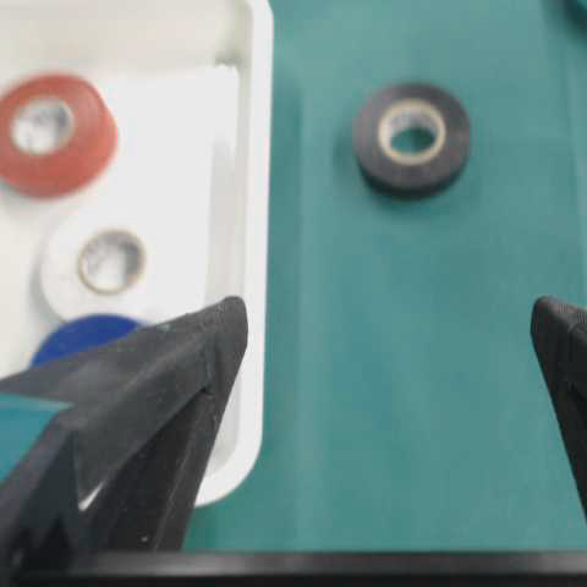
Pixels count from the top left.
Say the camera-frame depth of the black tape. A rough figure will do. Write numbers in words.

forty-three centimetres

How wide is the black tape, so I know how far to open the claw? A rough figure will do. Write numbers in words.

six centimetres

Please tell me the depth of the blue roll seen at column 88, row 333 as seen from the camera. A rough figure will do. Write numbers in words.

thirty-eight centimetres

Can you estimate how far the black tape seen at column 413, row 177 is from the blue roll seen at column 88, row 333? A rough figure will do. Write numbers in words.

nineteen centimetres

